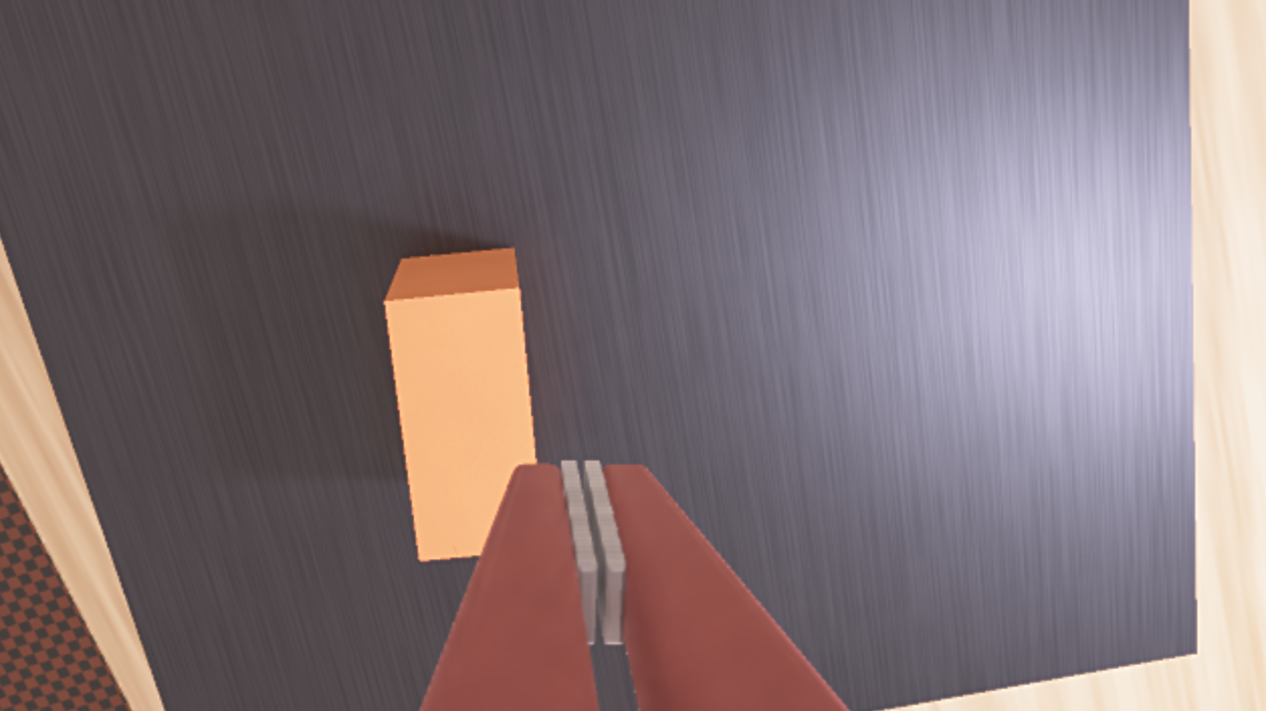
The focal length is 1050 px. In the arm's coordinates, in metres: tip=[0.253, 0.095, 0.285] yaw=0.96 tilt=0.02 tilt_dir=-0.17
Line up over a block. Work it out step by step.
Block: at (459, 392)
Spot straight below the gripper: (521, 208)
Offset right in the image ≈ -0.018 m
Offset up in the image ≈ -0.043 m
Image right, in the arm's axes = (cos(yaw), sin(yaw)) = (cos(0.96), sin(0.96)) = (0.574, 0.819)
Image up, in the arm's axes = (-sin(yaw), cos(yaw)) = (-0.819, 0.574)
Move = offset right × image right + offset up × image up = -0.018 × (0.574, 0.819) + (-0.043) × (-0.819, 0.574) = (0.025, -0.039) m
Goal = tip + move = (0.253, 0.095) + (0.025, -0.039) = (0.278, 0.056) m
Length of the move = √(0.025² + (-0.039)²) = 0.046 m
Already lined up (within 0.02 m)? 0.046 ≥ 0.02, so no
